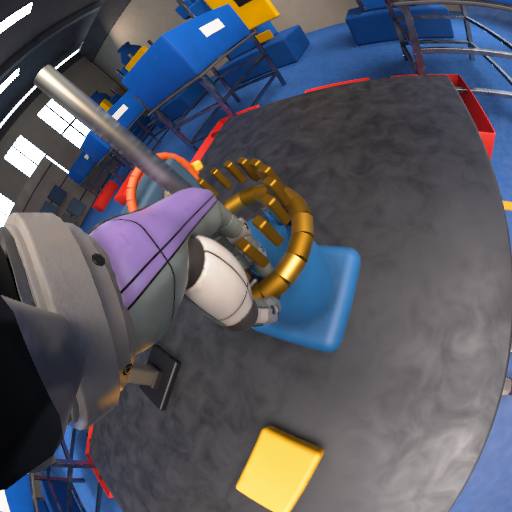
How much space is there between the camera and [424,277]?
10.96 inches

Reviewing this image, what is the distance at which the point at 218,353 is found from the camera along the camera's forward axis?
16.43 inches

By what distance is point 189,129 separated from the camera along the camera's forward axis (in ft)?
13.203

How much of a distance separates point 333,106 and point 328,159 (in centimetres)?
25.7

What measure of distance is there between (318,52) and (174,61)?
119.06 inches

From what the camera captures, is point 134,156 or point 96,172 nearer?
point 134,156

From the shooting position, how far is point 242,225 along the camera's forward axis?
6.63 inches

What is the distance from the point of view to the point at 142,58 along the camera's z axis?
147.9 centimetres

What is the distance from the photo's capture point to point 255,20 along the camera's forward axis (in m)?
2.494

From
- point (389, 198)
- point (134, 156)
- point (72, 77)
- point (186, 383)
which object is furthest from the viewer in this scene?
point (72, 77)

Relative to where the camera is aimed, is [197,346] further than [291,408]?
Yes

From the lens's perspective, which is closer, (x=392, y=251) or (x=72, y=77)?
(x=392, y=251)

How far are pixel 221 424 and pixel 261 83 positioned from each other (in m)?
4.481

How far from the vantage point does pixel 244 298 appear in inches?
4.20

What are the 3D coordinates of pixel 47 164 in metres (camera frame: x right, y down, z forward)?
(-8.032, -3.525, 5.829)

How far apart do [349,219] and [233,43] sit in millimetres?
2830

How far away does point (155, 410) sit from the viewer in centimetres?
43.1

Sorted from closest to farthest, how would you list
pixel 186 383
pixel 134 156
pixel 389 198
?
pixel 134 156, pixel 389 198, pixel 186 383

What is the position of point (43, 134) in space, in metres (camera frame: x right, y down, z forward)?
(-8.632, -4.936, 5.598)

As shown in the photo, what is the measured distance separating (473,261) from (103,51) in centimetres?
1240.0

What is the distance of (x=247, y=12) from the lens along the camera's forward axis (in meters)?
2.357

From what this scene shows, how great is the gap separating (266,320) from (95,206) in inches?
272.26

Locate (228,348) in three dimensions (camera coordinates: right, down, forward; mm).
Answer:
(-52, 175, 411)
